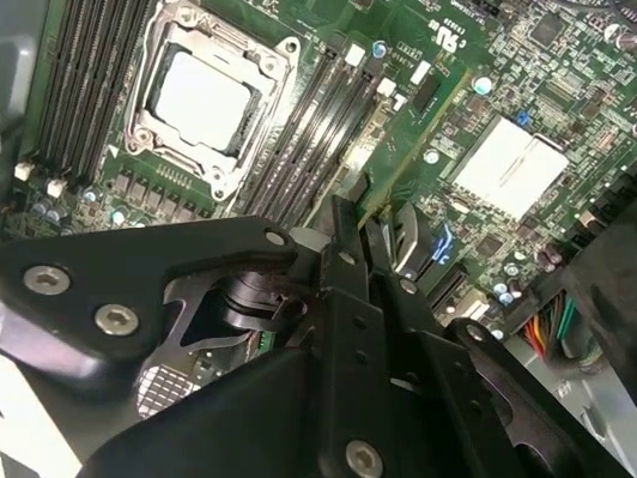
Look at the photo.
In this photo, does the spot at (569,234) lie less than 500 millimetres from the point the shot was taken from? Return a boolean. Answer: True
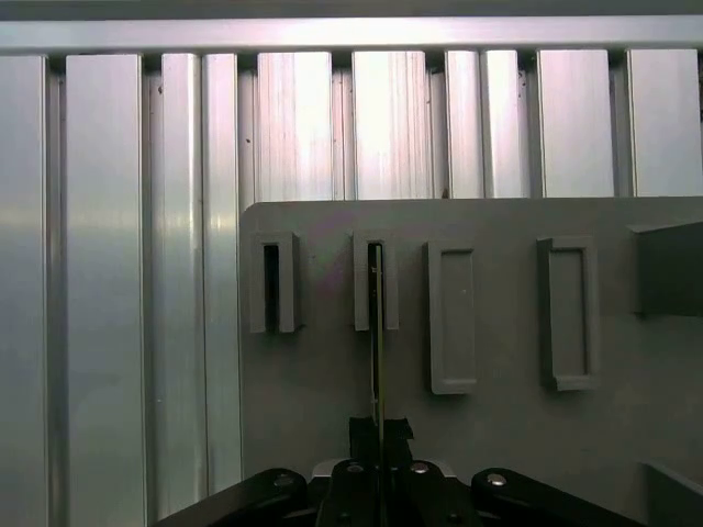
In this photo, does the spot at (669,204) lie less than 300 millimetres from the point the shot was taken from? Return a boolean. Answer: True
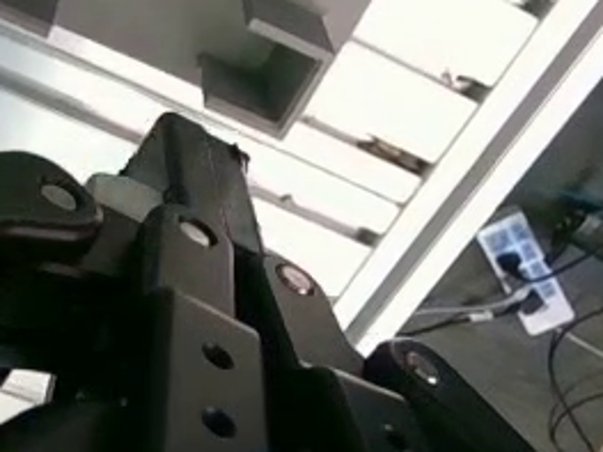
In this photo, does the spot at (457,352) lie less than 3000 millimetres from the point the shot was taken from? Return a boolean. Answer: True
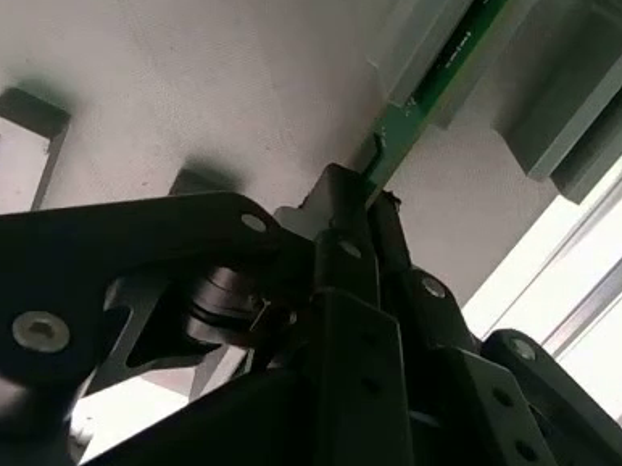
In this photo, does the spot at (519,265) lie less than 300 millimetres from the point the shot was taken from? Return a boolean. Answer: True
